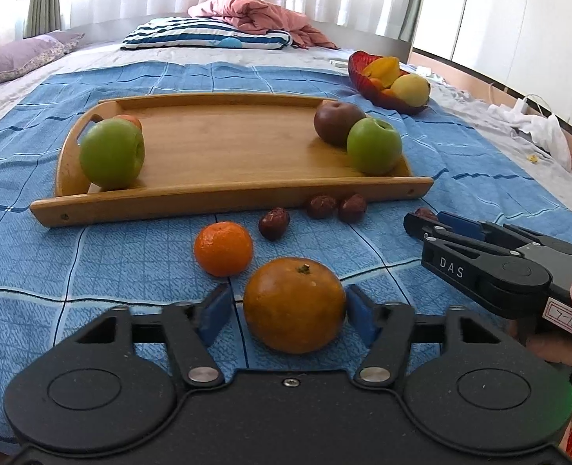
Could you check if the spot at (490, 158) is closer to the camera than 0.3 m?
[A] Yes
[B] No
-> [B]
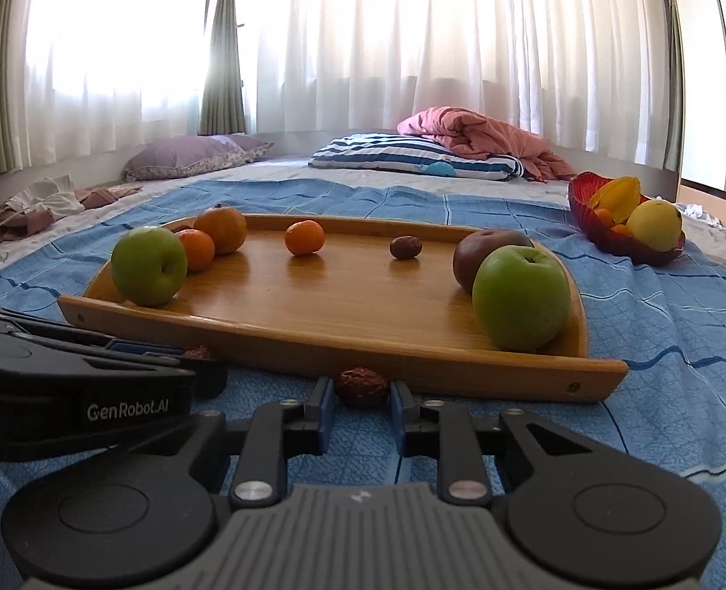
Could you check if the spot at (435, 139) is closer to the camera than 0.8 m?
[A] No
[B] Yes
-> [A]
